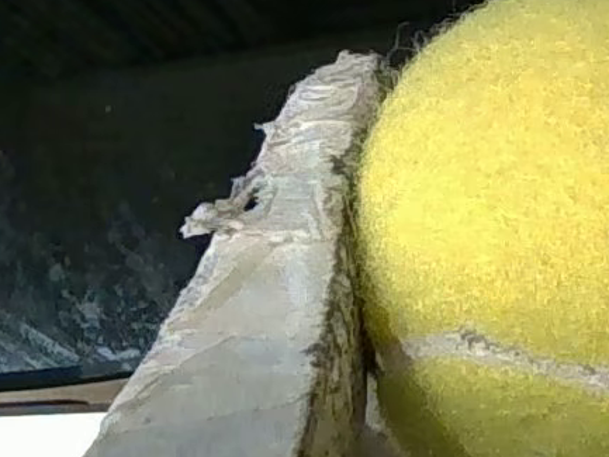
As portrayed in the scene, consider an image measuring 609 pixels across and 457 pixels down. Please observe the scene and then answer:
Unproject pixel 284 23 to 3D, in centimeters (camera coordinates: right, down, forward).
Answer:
(-0.6, -6.5, 29.4)

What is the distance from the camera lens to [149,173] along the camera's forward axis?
0.295m

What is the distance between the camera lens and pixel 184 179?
29.0 cm

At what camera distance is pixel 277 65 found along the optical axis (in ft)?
0.955

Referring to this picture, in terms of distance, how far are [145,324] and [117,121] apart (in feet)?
0.216

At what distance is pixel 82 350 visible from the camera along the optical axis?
0.939 feet

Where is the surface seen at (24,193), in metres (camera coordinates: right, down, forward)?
(-0.083, -0.012, 0.307)

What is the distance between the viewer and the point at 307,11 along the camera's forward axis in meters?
0.293

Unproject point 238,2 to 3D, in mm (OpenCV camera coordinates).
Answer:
(-21, -73, 302)

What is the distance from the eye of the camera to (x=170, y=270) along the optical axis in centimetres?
28.3

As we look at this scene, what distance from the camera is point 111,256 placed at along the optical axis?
29.1 cm

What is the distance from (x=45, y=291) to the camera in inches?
11.64

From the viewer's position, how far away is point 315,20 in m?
0.291

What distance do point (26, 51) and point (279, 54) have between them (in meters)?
0.087
